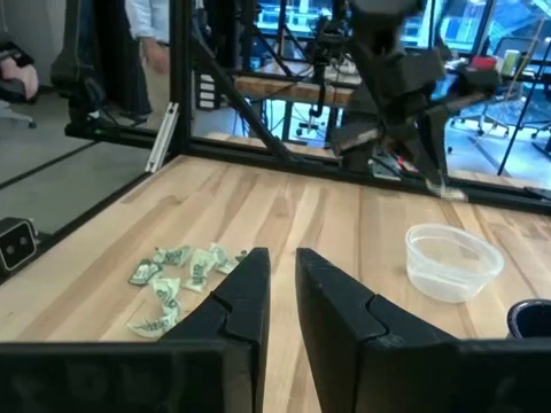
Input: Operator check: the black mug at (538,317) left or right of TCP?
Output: Right
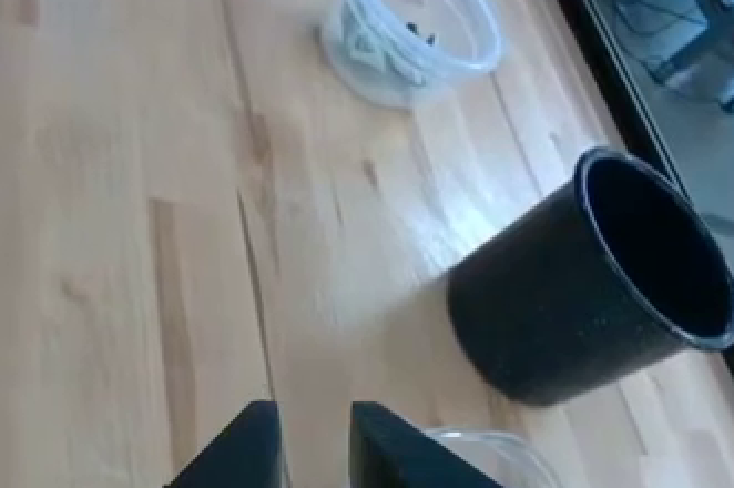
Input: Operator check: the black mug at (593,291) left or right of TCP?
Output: Right
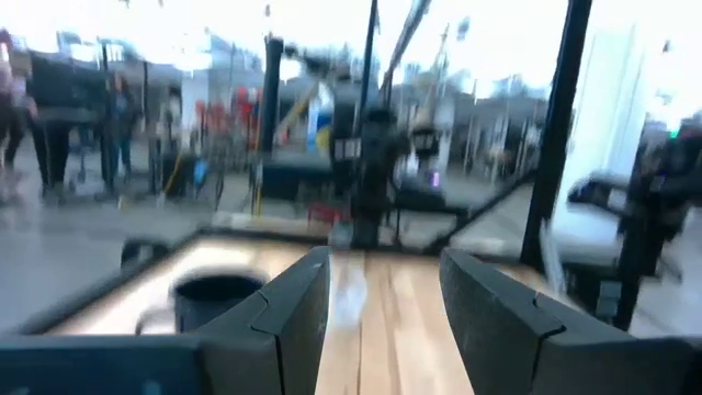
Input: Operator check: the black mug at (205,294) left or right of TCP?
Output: Left
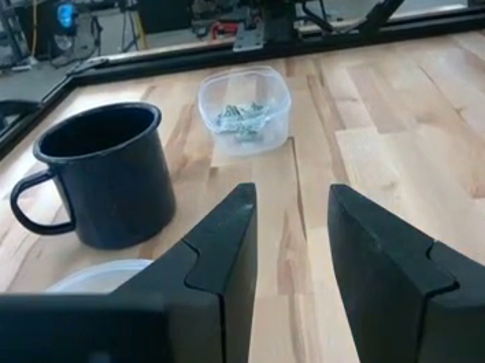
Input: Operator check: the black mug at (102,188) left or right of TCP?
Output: Left
